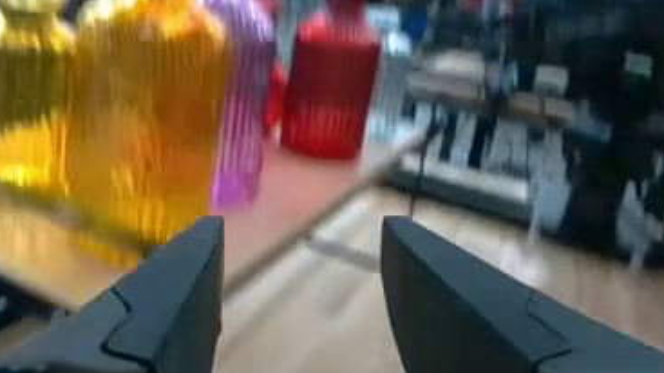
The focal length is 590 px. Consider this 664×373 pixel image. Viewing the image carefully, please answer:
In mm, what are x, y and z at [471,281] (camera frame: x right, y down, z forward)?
(18, 12, 82)

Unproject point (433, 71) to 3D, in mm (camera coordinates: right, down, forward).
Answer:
(332, -386, 1990)

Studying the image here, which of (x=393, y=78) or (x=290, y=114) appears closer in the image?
(x=290, y=114)

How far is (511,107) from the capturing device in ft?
5.74

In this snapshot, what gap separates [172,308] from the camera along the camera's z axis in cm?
6.9

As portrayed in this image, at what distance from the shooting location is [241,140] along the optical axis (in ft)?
0.99

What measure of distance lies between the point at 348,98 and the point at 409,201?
16.38 inches

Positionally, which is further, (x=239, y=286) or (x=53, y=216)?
(x=239, y=286)

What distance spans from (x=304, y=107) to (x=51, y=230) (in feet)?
0.63

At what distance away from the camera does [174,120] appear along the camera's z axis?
21.1 centimetres

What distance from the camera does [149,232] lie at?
0.722 ft

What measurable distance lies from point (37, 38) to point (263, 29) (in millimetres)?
111

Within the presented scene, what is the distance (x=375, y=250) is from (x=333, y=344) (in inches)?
7.12

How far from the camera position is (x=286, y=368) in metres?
0.42

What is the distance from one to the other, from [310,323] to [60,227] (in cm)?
27.6

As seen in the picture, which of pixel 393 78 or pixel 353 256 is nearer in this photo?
pixel 393 78

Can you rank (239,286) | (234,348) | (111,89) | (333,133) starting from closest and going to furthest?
(111,89), (239,286), (333,133), (234,348)

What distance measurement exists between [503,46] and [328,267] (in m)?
0.28

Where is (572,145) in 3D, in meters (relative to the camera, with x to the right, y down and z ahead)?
(0.279, -0.050, 0.726)

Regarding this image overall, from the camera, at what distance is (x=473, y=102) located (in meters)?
1.78

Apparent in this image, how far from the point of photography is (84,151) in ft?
0.69

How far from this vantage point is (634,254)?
0.71 m

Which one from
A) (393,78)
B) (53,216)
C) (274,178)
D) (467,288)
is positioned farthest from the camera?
(393,78)
